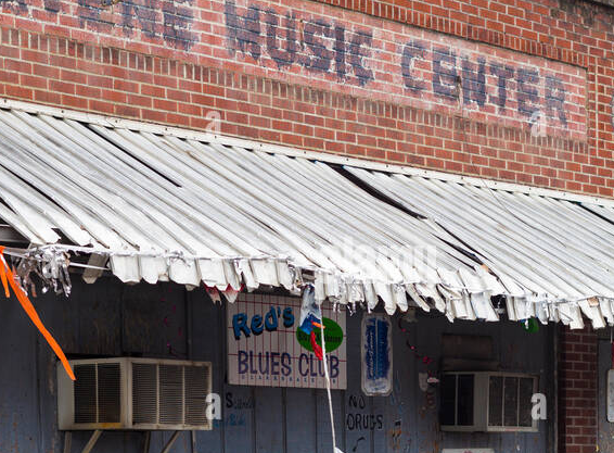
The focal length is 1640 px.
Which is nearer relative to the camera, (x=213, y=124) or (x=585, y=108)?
(x=213, y=124)

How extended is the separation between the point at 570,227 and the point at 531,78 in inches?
63.0

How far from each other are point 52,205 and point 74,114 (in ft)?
6.60

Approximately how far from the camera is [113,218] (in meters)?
9.68

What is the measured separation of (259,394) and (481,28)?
4.06m

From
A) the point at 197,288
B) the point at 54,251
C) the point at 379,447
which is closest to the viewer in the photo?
the point at 54,251

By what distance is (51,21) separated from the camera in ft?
37.4

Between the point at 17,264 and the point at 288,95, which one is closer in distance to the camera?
the point at 17,264

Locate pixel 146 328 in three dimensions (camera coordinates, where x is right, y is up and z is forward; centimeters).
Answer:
(-113, -72, 1169)

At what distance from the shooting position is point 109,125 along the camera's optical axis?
38.1ft

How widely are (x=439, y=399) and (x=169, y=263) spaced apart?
15.7 feet

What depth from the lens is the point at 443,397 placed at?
1367 centimetres

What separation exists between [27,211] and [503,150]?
6.17m

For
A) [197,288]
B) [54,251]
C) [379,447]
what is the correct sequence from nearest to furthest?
[54,251] < [197,288] < [379,447]

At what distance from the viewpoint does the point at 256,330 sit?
12355mm

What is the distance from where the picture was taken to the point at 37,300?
36.5ft

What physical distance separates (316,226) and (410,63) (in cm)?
312

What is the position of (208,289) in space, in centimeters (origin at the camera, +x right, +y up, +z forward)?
(-58, -38, 982)

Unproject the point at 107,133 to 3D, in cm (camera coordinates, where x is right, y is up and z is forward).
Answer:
(-137, 64, 1148)

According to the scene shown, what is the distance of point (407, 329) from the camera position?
13.5m

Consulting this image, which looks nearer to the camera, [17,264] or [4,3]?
[17,264]

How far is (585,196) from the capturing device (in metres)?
15.1

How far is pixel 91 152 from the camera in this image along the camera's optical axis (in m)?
10.9
